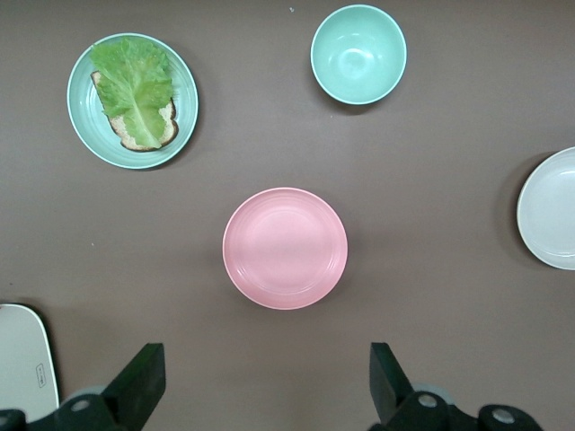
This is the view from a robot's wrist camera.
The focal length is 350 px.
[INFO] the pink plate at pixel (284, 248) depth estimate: 0.57 metres.
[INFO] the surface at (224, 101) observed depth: 0.55 metres.
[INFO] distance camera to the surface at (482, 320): 0.59 metres.
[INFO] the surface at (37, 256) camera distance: 0.58 metres.
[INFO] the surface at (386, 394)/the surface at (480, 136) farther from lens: The surface at (480, 136).
